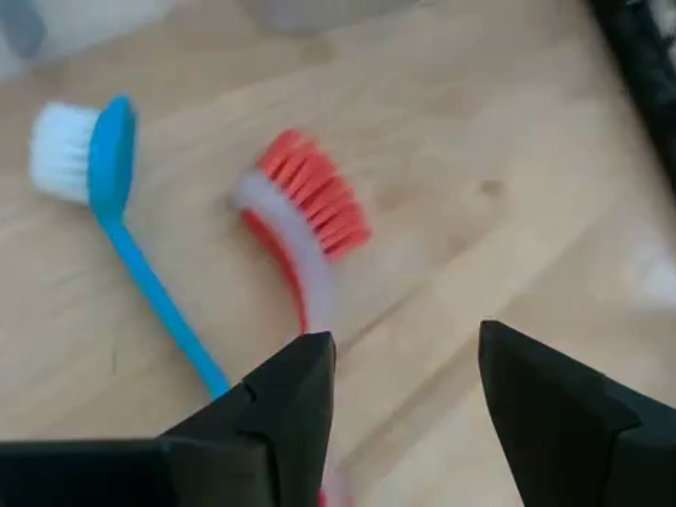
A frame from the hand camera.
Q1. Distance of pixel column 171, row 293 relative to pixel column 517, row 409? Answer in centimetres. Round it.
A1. about 17 centimetres

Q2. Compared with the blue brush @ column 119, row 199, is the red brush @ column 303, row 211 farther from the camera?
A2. yep

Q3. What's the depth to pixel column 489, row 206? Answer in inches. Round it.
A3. about 13 inches

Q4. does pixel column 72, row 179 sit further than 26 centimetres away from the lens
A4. nope

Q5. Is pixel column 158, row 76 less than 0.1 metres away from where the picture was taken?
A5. nope

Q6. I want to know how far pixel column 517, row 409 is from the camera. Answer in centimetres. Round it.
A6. about 8 centimetres

